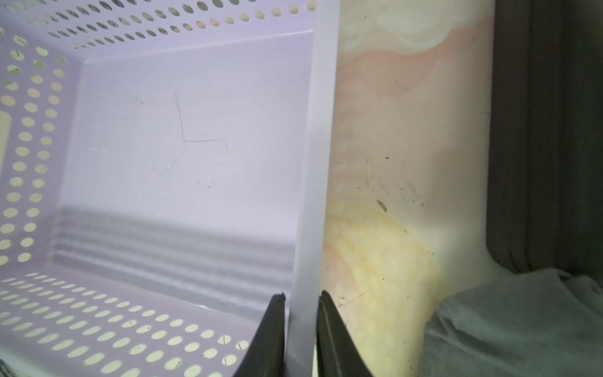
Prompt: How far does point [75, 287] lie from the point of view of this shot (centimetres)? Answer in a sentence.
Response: The camera sees point [75, 287] at a depth of 19.1cm.

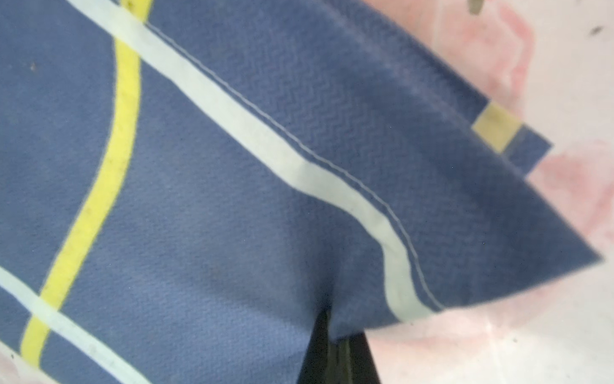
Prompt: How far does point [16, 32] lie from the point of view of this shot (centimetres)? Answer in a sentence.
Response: The camera sees point [16, 32] at a depth of 9.5cm.

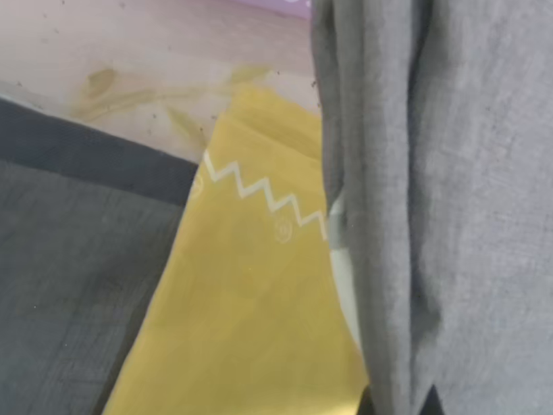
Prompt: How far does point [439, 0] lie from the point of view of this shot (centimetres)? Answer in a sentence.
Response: The camera sees point [439, 0] at a depth of 8.2cm.

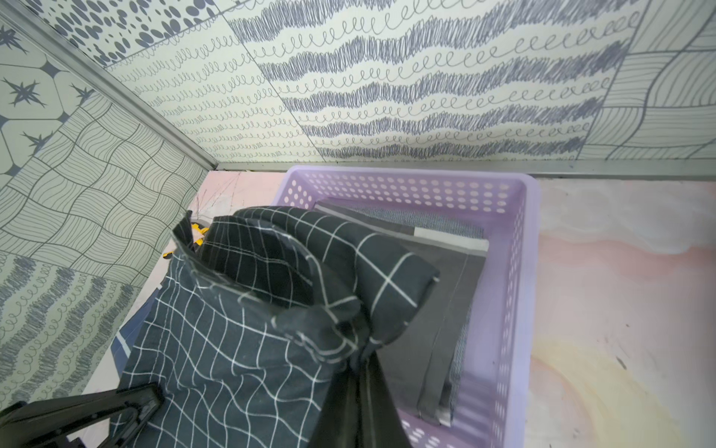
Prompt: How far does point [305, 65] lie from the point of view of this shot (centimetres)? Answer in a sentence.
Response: The camera sees point [305, 65] at a depth of 34.4cm.

